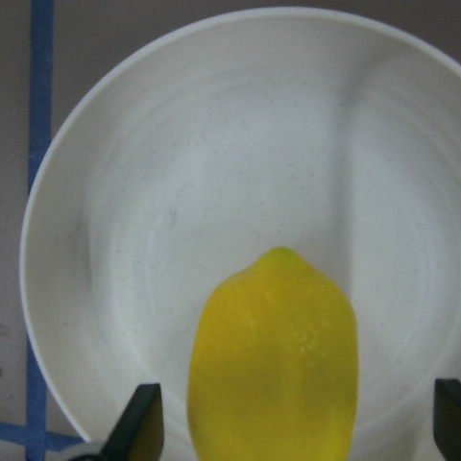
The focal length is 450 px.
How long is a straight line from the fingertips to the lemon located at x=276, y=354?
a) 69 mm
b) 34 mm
b
